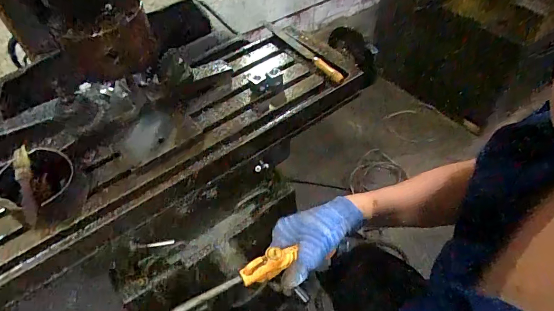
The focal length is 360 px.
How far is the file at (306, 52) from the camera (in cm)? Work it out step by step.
Edge pixels: (264, 23), (342, 82)
Physical span ≈ 20.1 cm
Apparent span = sqrt((342 - 264)^2 + (82 - 23)^2) = 98 px
Distance from the camera = focal length * physical span / apparent span = 360 * 20.1 / 98 = 73.8 cm
